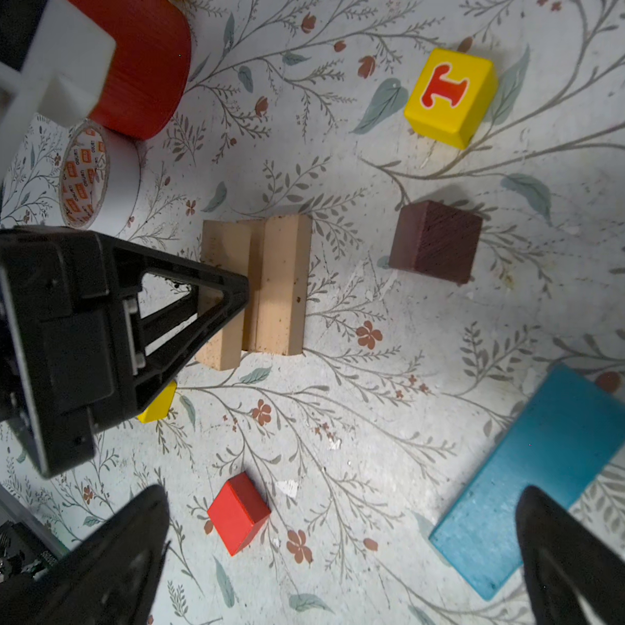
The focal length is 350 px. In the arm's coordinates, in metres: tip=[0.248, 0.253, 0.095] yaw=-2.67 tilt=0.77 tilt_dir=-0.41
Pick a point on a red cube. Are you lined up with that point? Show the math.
Red cube: pixel (237, 511)
Going straight down, the gripper lands at: (432, 434)
Offset right in the image ≈ -0.114 m
Offset up in the image ≈ -0.052 m
Image right, in the arm's axes = (cos(yaw), sin(yaw)) = (cos(-2.67), sin(-2.67)) = (-0.891, -0.454)
Image up, in the arm's axes = (-sin(yaw), cos(yaw)) = (0.454, -0.891)
Move = offset right * image right + offset up * image up = -0.114 * (-0.891, -0.454) + (-0.052) * (0.454, -0.891) = (0.078, 0.098) m
Target = tip + move = (0.248, 0.253) + (0.078, 0.098) = (0.326, 0.351) m
Length of the move = sqrt(0.078^2 + 0.098^2) = 0.125 m
Lined up (within 0.02 m)? 0.125 >= 0.02, so no
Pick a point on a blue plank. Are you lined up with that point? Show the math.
Blue plank: pixel (542, 475)
Going straight down, the gripper lands at: (432, 434)
Offset right in the image ≈ 0.046 m
Offset up in the image ≈ -0.005 m
Image right, in the arm's axes = (cos(yaw), sin(yaw)) = (cos(-2.67), sin(-2.67)) = (-0.891, -0.454)
Image up, in the arm's axes = (-sin(yaw), cos(yaw)) = (0.454, -0.891)
Move = offset right * image right + offset up * image up = 0.046 * (-0.891, -0.454) + (-0.005) * (0.454, -0.891) = (-0.043, -0.016) m
Target = tip + move = (0.248, 0.253) + (-0.043, -0.016) = (0.205, 0.237) m
Length of the move = sqrt((-0.043)^2 + (-0.016)^2) = 0.046 m
Lined up (within 0.02 m)? 0.046 >= 0.02, so no
